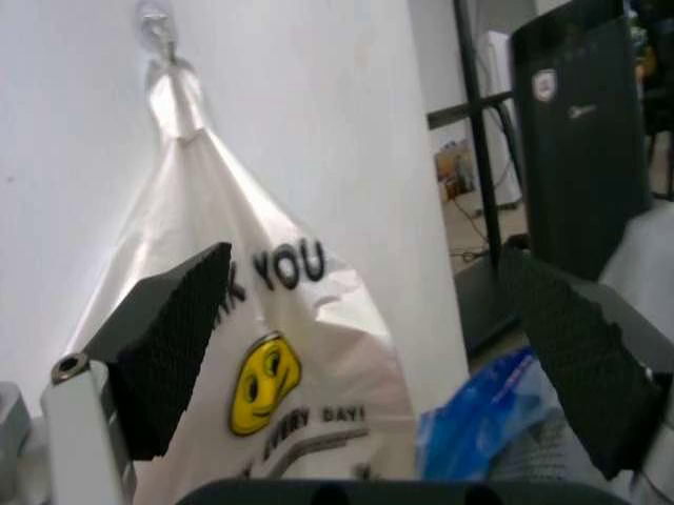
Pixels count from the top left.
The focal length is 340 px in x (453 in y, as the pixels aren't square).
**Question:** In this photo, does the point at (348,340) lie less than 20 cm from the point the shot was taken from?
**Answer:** No.

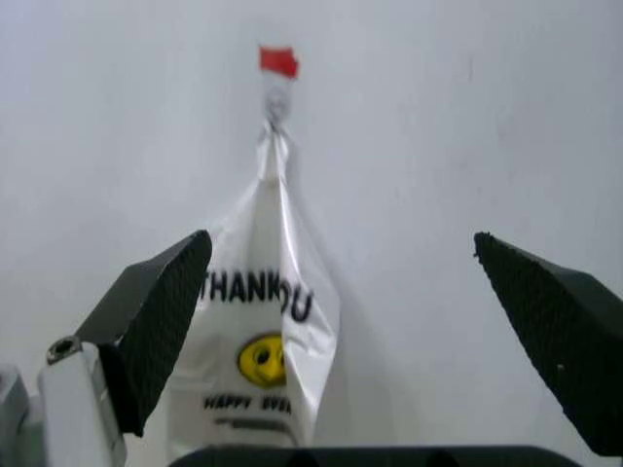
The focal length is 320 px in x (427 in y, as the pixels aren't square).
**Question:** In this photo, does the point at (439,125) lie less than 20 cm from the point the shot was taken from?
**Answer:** No.

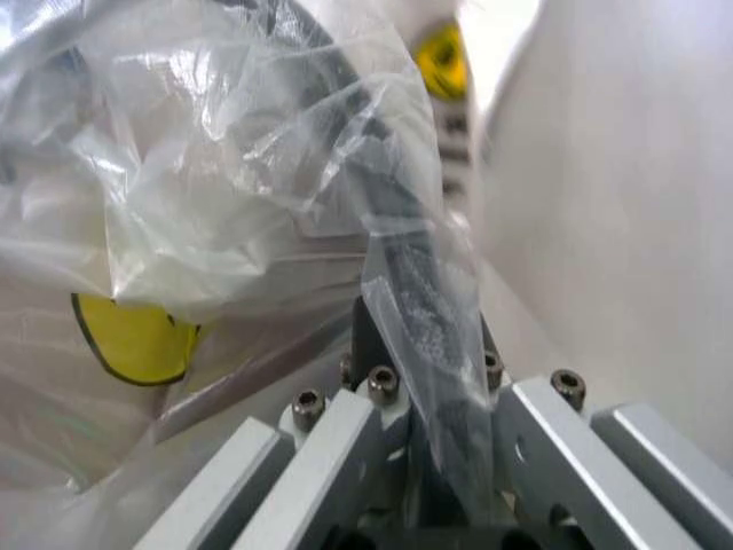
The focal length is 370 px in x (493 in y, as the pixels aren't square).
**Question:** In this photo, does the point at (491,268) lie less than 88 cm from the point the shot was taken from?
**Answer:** Yes.

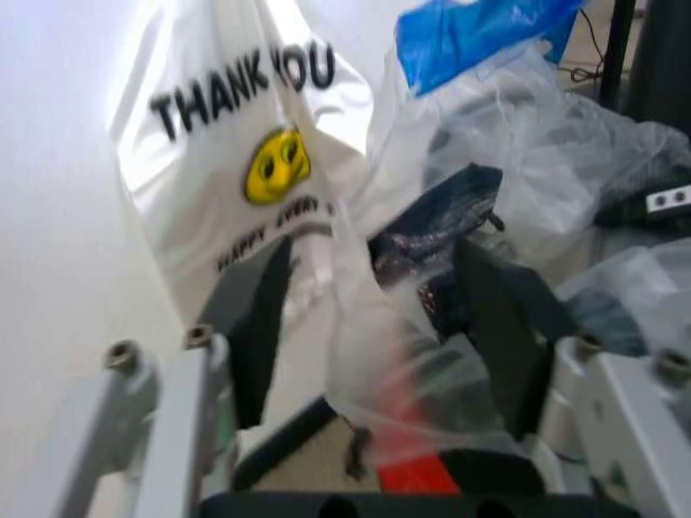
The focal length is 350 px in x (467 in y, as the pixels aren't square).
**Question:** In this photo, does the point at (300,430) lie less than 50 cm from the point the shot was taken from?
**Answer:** No.

